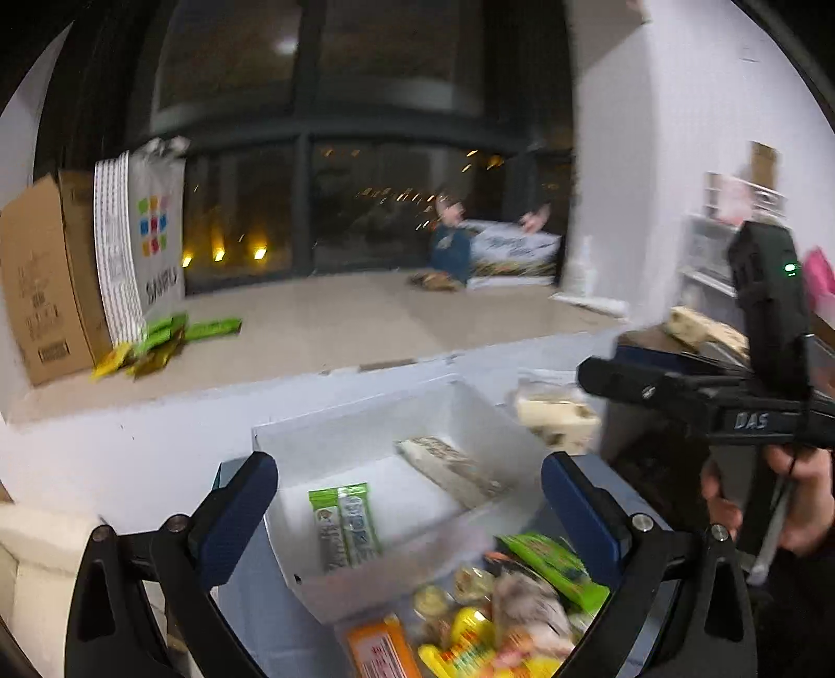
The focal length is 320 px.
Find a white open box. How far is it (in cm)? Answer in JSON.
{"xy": [292, 432], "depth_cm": 35.9}
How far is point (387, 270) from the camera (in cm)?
92.3
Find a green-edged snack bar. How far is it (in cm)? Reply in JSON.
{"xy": [347, 524], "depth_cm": 33.6}
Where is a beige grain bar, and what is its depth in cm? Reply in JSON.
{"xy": [449, 469], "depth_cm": 38.8}
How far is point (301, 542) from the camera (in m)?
0.316
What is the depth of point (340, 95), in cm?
64.8
